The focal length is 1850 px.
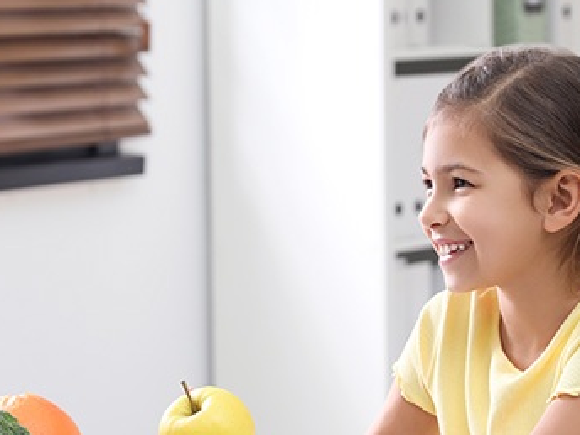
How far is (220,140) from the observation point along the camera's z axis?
3527 mm

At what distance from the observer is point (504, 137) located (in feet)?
5.58

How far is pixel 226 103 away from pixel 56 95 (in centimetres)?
42

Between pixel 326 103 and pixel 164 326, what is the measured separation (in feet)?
1.72

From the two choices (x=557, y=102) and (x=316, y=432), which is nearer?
(x=557, y=102)

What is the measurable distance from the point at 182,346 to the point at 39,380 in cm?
39

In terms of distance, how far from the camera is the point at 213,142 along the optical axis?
11.6 ft

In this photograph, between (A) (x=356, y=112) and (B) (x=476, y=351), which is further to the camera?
(A) (x=356, y=112)

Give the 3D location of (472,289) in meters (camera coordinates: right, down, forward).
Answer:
(0.17, 0.07, 1.73)

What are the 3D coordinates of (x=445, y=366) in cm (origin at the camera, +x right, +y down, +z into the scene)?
(15, 14, 178)

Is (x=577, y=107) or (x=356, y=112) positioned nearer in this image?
(x=577, y=107)

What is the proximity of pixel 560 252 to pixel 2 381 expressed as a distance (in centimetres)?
163

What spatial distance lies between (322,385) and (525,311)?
1731 millimetres

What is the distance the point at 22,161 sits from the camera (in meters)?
3.20

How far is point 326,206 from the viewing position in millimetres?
3395

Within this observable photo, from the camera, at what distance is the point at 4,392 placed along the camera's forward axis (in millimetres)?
3166

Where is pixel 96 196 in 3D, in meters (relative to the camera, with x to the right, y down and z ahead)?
(-0.35, -0.04, 3.32)

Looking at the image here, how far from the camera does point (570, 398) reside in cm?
158

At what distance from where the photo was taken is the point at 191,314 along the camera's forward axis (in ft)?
11.7

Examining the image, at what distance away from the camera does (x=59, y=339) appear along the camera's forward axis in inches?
128

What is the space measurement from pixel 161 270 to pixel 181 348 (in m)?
0.16
